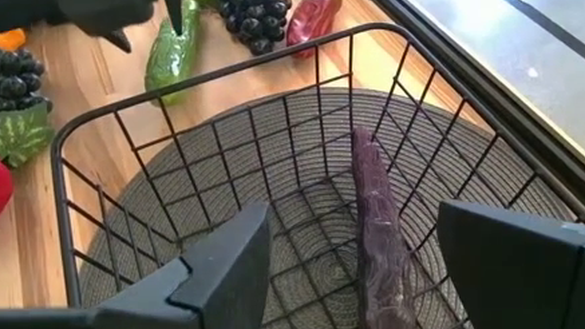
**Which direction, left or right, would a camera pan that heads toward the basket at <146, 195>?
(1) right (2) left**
2

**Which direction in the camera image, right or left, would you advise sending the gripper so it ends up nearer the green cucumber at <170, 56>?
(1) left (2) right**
1

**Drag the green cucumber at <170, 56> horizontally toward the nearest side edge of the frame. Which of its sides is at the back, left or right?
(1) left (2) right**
2

